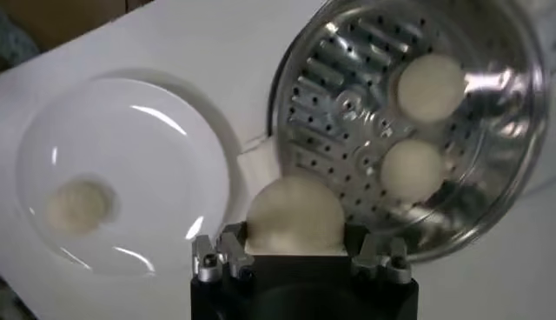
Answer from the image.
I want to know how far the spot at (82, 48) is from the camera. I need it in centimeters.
about 42.2 cm

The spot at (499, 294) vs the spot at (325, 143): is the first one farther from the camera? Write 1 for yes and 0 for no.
1

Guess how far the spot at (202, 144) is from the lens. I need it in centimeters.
about 45.3 cm

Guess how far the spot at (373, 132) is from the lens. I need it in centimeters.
about 35.8 cm

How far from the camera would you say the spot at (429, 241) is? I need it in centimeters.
about 32.4 cm

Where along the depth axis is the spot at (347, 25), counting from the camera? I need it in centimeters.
about 32.3 cm

